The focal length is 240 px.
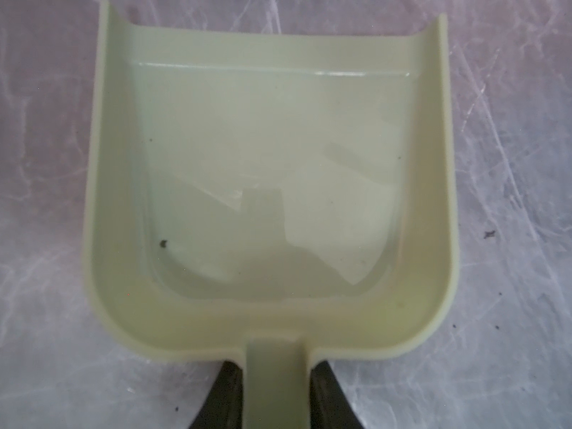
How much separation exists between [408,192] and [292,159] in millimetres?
50

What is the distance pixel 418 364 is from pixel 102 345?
130mm

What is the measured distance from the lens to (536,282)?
11.2cm

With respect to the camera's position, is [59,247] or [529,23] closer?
[59,247]

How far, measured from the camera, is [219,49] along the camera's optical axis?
9.7 cm

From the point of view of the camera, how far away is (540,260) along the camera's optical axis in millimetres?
113

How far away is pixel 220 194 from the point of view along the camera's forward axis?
9.6 centimetres

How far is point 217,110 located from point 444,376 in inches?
5.59

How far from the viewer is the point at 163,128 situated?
0.09m

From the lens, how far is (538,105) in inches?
4.49

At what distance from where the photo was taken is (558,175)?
11.4 centimetres

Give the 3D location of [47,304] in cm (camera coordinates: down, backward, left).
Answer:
(3.3, -9.1, 9.5)

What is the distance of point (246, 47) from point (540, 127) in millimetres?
136

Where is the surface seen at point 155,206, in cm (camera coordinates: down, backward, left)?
(-0.3, -9.4, 5.2)

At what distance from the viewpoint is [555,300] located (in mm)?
113
